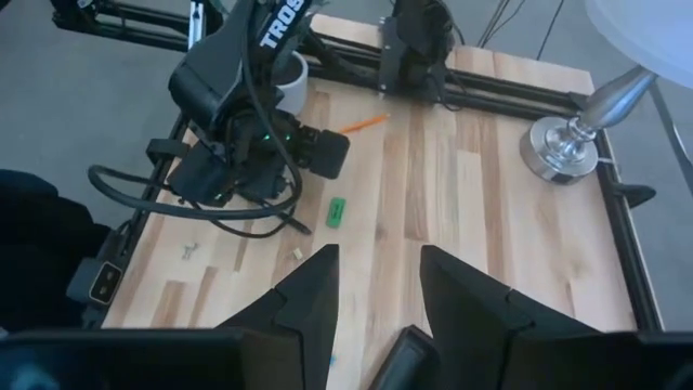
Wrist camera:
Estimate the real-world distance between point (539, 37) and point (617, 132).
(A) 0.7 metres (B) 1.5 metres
(A) 0.7 metres
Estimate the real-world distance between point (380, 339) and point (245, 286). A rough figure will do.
0.2 metres.
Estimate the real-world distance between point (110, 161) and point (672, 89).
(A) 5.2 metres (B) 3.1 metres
(B) 3.1 metres
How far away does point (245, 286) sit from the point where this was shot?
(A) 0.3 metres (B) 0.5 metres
(B) 0.5 metres
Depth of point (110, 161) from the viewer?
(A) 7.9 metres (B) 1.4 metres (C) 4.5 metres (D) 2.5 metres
(B) 1.4 metres
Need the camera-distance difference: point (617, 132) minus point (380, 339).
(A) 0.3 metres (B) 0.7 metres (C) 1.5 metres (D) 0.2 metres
(C) 1.5 metres
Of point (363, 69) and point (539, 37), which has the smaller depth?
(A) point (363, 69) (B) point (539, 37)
(A) point (363, 69)
